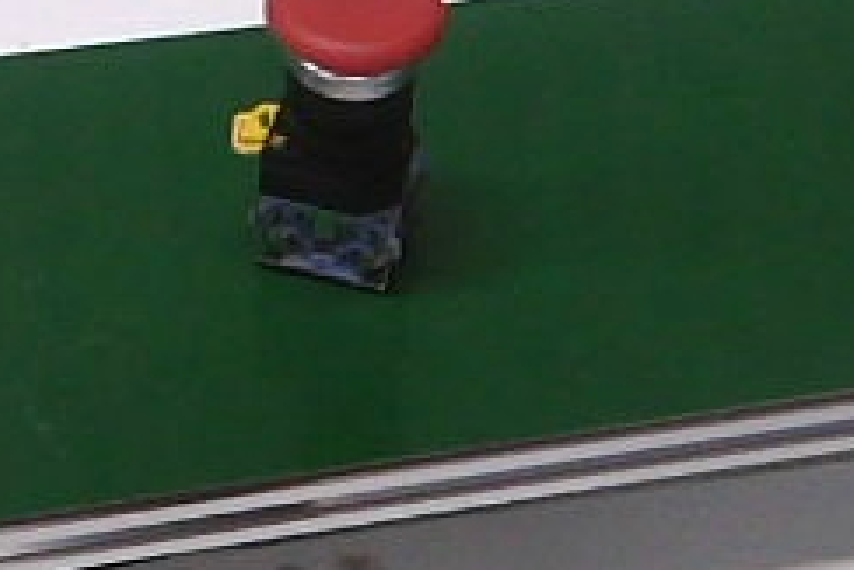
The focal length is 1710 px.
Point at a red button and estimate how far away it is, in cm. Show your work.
Position in the image: (344, 8)
Endpoints: (267, 10), (446, 10)
Apparent span = 446 - 267 = 179 px
True span: about 3.6 cm
Depth = focal length * true span / apparent span = 1710 * 3.6 / 179 = 34.4 cm
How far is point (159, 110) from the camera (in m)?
0.442
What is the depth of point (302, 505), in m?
0.371
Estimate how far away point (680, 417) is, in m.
0.379
